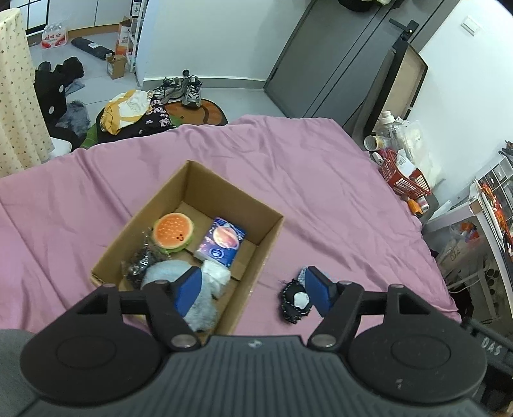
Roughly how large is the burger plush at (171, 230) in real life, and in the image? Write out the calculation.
True size ≈ 5.3 cm
Endpoints: (159, 218), (187, 246)
Size in pixels = √((187 - 159)² + (246 - 218)²) = 40 px
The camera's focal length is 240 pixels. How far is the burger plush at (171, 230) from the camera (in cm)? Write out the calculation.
Depth = focal length · true size / size in pixels = 240 · 5.3 / 40 = 31.8 cm
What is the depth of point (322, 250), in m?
0.43
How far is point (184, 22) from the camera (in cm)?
91.9
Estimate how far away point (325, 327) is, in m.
0.07
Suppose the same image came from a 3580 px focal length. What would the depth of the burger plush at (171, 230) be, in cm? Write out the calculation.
Depth = focal length · true size / size in pixels = 3580 · 5.3 / 40 = 474.4 cm
